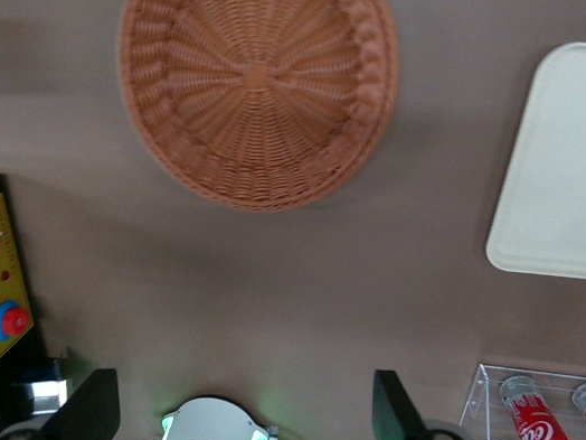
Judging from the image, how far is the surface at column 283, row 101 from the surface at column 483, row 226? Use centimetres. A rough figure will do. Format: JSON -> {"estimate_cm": 29}
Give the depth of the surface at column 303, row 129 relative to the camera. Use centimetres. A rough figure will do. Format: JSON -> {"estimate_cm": 51}
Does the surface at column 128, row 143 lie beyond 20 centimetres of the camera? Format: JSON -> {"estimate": true}
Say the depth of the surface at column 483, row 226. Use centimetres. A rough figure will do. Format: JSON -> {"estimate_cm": 54}
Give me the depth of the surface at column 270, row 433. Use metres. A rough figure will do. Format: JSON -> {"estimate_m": 0.74}
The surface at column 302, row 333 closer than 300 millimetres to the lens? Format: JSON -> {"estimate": false}
